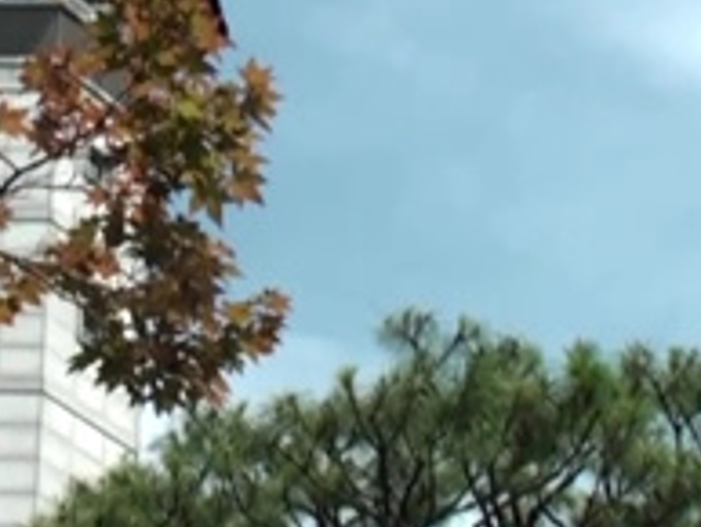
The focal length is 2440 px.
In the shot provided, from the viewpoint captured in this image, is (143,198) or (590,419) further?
(590,419)

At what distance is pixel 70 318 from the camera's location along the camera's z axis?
56.9 ft

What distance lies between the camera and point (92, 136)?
22.4ft

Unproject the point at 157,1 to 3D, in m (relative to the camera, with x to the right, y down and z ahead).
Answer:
(-0.52, -0.71, 6.60)

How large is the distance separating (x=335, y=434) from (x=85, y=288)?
3.37m

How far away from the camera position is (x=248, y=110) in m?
6.69

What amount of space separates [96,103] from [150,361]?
741mm

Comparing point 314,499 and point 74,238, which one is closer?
point 74,238

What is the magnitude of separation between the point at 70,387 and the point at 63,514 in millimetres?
6769

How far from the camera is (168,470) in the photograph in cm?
1001

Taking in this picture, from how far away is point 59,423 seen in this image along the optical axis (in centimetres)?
1656

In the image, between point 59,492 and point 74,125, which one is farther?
point 59,492

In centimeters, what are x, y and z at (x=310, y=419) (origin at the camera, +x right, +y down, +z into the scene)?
(-16, 63, 989)

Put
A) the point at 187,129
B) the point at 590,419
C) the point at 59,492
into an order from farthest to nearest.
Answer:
the point at 59,492 → the point at 590,419 → the point at 187,129

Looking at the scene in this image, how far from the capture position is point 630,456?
391 inches

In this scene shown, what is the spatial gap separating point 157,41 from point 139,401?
0.99 m

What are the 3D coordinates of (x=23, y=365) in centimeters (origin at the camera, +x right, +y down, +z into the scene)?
(-225, 70, 1669)

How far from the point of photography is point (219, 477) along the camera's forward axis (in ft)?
32.8

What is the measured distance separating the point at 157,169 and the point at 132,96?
211 millimetres

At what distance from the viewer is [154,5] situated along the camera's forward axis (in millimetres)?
6607

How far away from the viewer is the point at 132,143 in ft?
21.9

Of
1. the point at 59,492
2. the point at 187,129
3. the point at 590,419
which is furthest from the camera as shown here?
the point at 59,492

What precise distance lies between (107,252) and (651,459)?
3.79m
